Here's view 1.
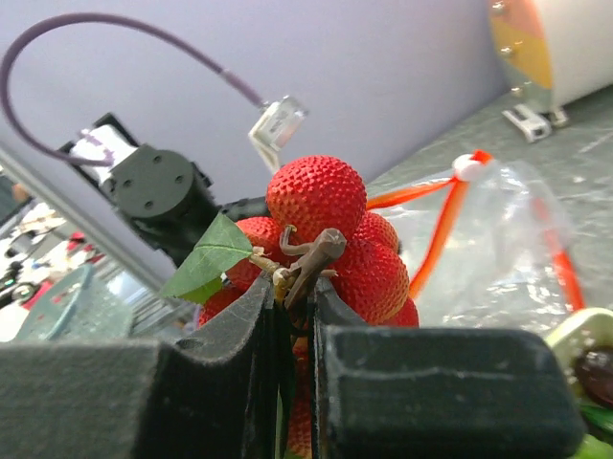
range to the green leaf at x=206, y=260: 135 millimeters
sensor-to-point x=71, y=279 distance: 918 millimeters
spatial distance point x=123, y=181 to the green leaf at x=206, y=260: 165 millimeters
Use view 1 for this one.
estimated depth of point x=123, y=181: 263 millimeters
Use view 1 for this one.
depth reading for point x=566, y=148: 598 millimeters
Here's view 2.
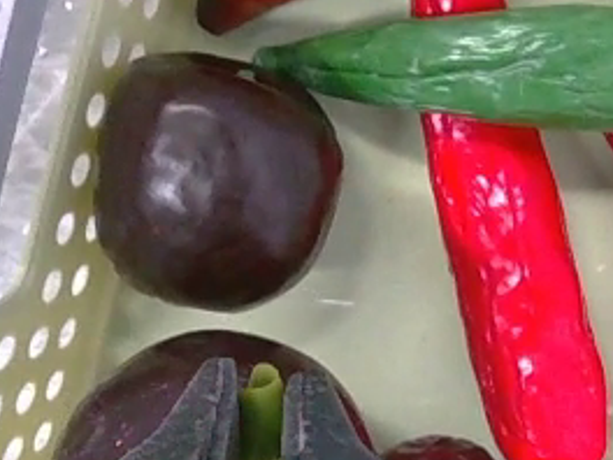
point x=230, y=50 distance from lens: 248 millimeters
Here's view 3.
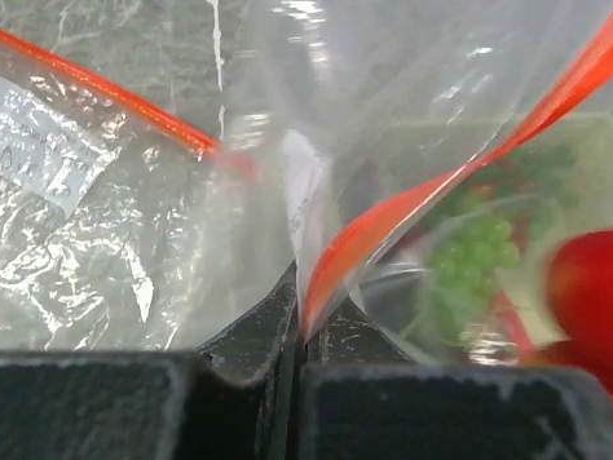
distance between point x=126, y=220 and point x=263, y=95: 141 millimeters
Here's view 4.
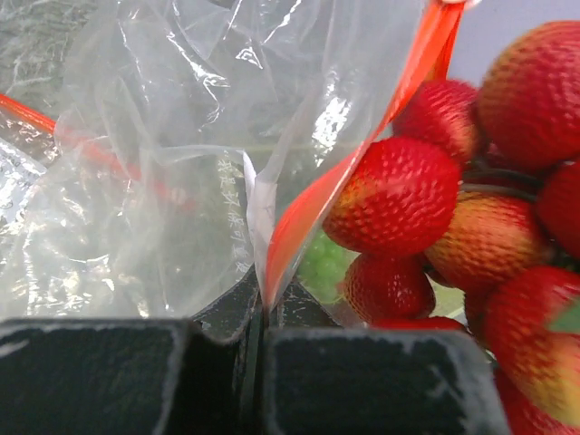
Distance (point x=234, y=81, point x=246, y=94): 22 millimeters
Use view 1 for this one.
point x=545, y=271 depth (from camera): 464 millimeters
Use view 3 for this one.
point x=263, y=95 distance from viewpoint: 392 millimeters
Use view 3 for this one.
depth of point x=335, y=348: 85 millimeters
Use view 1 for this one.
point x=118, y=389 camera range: 31 millimeters
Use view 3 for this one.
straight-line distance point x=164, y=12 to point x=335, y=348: 372 millimeters
